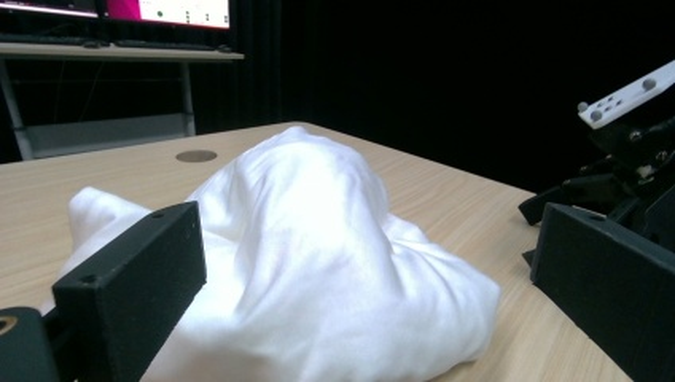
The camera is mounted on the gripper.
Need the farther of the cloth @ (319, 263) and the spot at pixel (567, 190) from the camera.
The spot at pixel (567, 190)

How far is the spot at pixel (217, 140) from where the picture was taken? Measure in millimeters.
505 millimeters

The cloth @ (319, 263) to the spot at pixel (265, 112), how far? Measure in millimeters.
2719 millimeters

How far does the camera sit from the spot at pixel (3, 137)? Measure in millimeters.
1714 millimeters

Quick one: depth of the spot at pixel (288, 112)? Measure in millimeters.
1736 millimeters

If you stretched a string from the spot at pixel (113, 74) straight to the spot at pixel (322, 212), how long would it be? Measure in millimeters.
2130 millimeters

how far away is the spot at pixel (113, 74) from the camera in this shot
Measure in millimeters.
1823 millimeters

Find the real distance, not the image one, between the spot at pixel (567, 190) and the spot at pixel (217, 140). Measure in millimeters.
437 millimeters

